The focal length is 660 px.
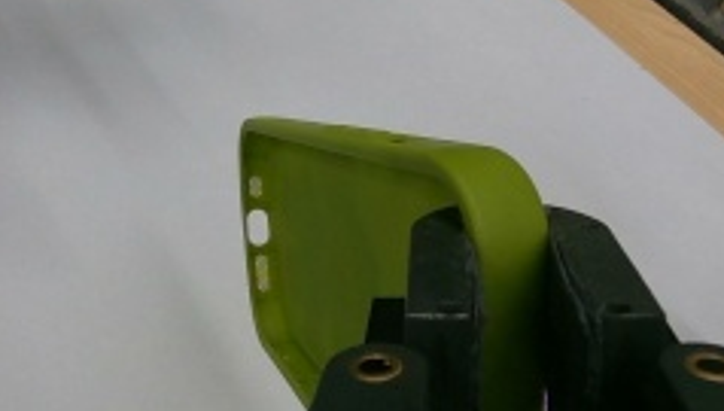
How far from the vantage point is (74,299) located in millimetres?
352

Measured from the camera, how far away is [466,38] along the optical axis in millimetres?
478

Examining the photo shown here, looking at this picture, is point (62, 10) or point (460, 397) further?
point (62, 10)

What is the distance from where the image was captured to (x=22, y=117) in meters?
0.420

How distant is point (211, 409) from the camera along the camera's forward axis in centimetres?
32.0

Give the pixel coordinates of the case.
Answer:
(354,229)

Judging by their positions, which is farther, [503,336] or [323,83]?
[323,83]

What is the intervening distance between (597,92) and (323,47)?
7.62 inches

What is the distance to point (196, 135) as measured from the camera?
0.417 meters

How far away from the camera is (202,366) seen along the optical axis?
1.091 feet

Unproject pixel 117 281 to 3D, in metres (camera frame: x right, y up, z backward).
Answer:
(-0.124, -0.040, -0.358)

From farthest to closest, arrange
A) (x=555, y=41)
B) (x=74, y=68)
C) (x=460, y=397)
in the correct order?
(x=555, y=41) > (x=74, y=68) > (x=460, y=397)

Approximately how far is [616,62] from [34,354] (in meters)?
0.407

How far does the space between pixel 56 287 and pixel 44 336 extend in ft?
0.087

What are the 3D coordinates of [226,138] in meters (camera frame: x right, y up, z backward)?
(-0.080, 0.040, -0.416)

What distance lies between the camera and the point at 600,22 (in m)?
0.522

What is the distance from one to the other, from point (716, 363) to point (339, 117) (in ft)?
1.233

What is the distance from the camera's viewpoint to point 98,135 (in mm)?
415
